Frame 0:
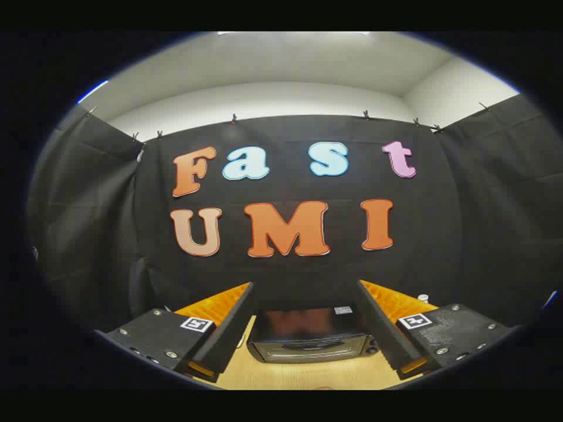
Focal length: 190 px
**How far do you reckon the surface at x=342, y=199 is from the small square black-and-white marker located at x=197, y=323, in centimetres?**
The estimated distance from the small square black-and-white marker located at x=197, y=323 to the surface at x=342, y=199 is 87.3 centimeters.

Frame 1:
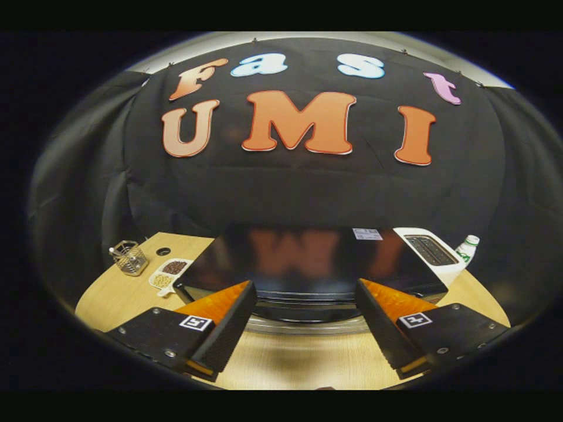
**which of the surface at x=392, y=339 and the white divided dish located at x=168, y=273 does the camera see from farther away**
Between the surface at x=392, y=339 and the white divided dish located at x=168, y=273, the greater distance from the camera belongs to the white divided dish located at x=168, y=273.

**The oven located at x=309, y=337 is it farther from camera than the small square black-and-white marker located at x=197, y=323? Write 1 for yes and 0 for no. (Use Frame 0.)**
1

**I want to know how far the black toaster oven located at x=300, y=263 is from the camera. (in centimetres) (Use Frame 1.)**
The black toaster oven located at x=300, y=263 sits 28.7 centimeters from the camera.

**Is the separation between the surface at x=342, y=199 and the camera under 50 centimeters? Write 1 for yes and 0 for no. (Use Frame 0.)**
0

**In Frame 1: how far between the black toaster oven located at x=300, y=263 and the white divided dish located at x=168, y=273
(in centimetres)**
The 3D distance between the black toaster oven located at x=300, y=263 and the white divided dish located at x=168, y=273 comes to 45.5 centimeters.

